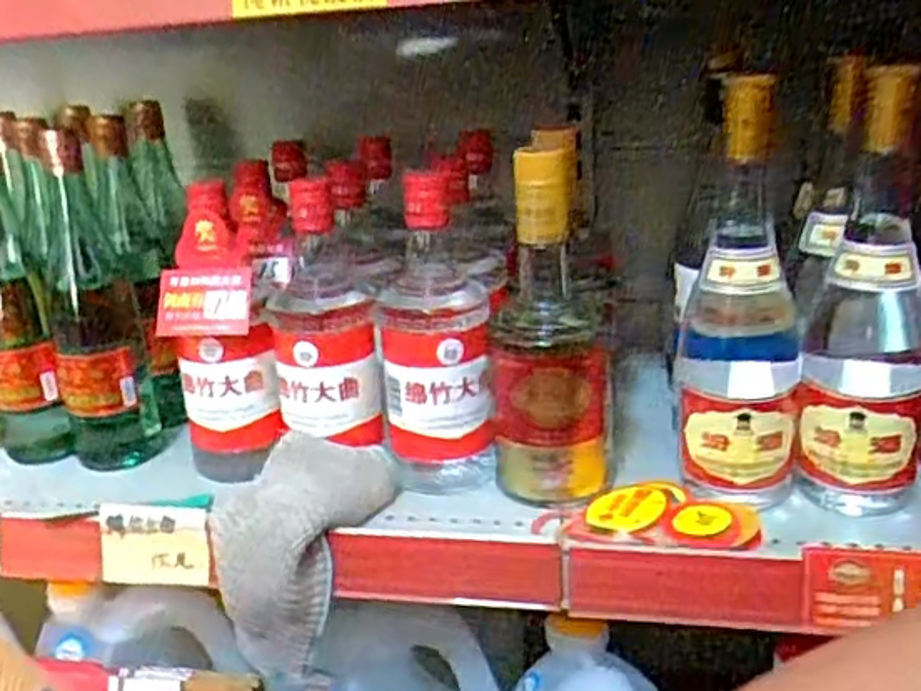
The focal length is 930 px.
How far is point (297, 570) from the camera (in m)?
0.591
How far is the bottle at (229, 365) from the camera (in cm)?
66.8
